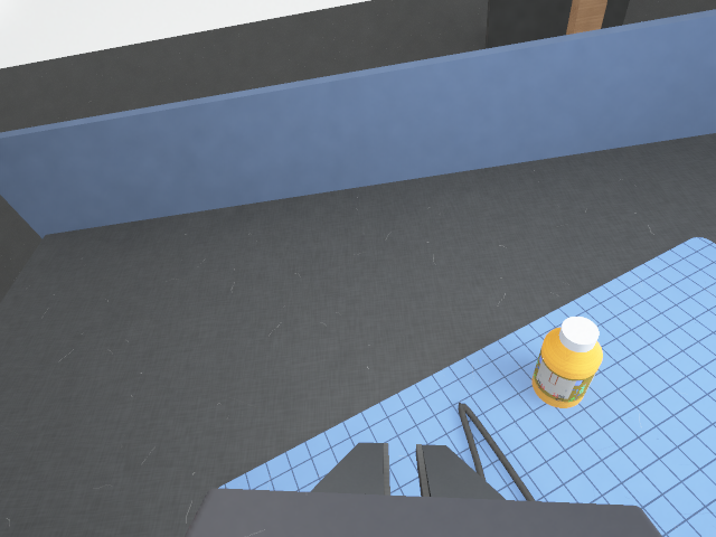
Let me know the depth of the spot at pixel (660, 399).
About 0.431 m.
Find the real distance, not the image one, between the bottle at (567, 363) and the spot at pixel (574, 276).
About 0.200 m.
Give me the depth of the bottle at (567, 363).
Close to 0.388 m.
What's the distance between the spot at pixel (125, 363) and the spot at pixel (237, 307)?
Roughly 0.158 m.
distance camera the spot at pixel (237, 307)
0.601 m or so.
